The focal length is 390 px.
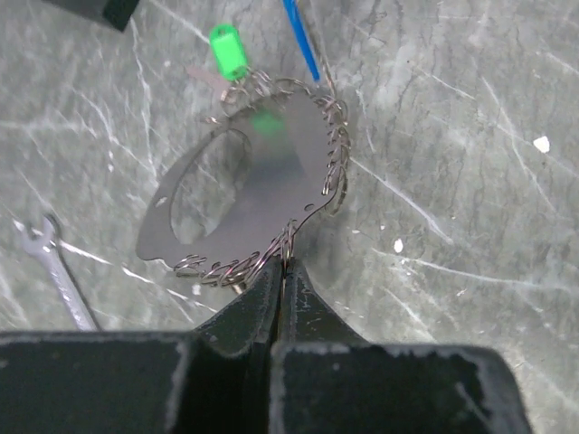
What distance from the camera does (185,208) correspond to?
289 mm

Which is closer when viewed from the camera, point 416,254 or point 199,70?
point 416,254

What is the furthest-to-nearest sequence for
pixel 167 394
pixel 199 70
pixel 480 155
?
pixel 199 70 → pixel 480 155 → pixel 167 394

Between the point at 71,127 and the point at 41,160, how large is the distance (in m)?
0.038

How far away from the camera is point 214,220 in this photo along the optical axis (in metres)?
0.282

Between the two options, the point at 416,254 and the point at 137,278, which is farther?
the point at 137,278

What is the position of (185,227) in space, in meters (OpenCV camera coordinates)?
(-0.076, 0.008, 0.287)

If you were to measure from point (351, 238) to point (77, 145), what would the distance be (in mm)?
236

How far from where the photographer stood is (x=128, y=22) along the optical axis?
1.074 ft

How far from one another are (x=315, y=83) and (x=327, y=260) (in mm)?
124

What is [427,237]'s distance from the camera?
0.793 feet

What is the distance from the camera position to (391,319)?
0.241 metres

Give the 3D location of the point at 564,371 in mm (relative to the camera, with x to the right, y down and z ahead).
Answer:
(156, 87, 212)

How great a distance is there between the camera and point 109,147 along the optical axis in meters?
0.315

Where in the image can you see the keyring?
(283, 181)

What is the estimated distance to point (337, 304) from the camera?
0.251m

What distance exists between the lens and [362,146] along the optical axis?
261 millimetres

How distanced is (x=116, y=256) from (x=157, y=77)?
143mm
